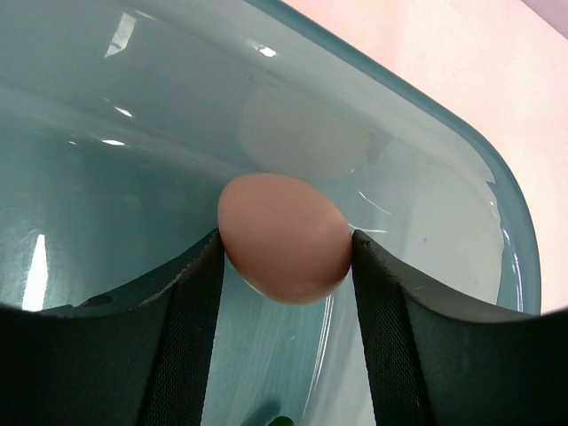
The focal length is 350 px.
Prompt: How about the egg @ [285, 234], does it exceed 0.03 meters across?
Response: yes

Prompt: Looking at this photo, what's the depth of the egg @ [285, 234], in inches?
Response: 5.0

